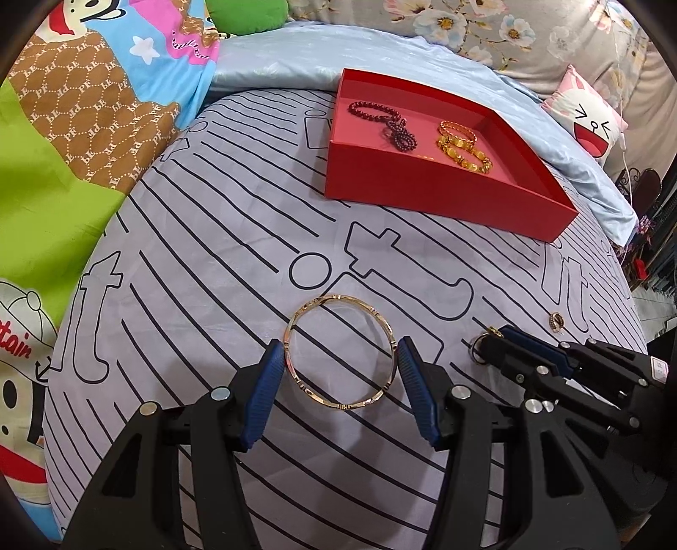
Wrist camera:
Q: Depth check: which is nearer the camera, the spot at column 287, row 363 or the spot at column 319, row 252?
A: the spot at column 287, row 363
Q: If I'm looking through this camera, how far away is the spot at column 548, row 301 (cm)?
A: 16.9 centimeters
Q: How far is the spot at column 235, row 199 from where the picture was taken (cm)?
A: 17.9 centimeters
